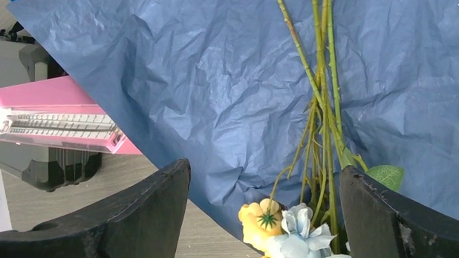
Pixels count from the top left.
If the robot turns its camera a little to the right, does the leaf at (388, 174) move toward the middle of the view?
yes
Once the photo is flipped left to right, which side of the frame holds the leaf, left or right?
left
